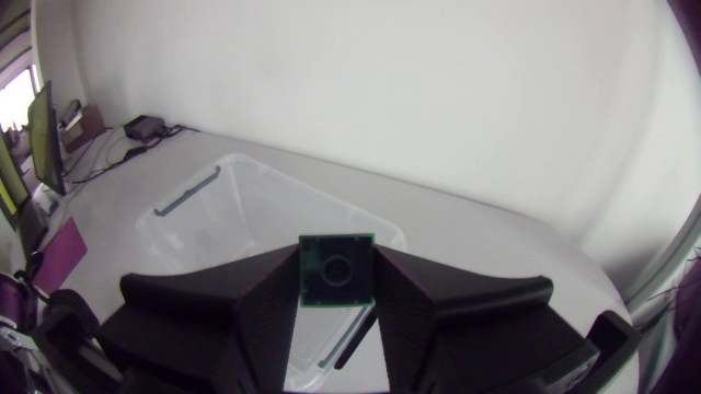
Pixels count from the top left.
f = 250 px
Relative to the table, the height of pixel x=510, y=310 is 32 centimetres.
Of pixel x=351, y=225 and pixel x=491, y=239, pixel x=491, y=239 is lower.
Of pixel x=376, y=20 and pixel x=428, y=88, pixel x=428, y=88 is lower.
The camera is 37 centimetres above the table.
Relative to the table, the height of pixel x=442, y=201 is 0 centimetres.
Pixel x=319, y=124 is 10 centimetres above the table.
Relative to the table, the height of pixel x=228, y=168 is 17 centimetres.
